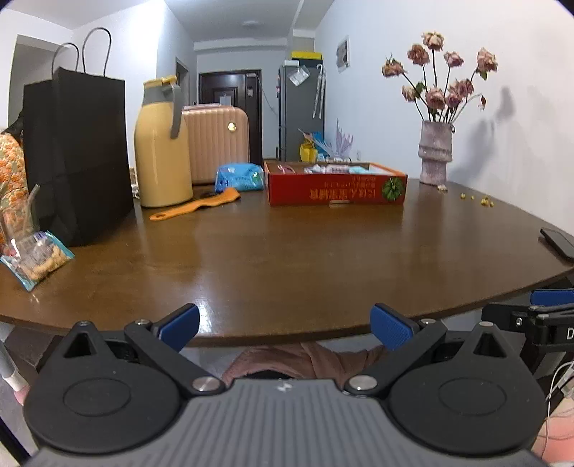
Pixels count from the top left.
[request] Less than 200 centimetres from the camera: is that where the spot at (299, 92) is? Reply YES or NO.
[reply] NO
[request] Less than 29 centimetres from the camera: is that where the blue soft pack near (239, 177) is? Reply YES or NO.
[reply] NO
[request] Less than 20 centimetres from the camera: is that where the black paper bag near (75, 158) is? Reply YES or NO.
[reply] NO
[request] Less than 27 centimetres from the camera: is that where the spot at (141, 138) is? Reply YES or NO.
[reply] NO
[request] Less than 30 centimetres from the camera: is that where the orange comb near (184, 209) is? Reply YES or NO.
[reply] NO
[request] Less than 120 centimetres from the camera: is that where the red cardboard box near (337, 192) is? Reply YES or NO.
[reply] YES
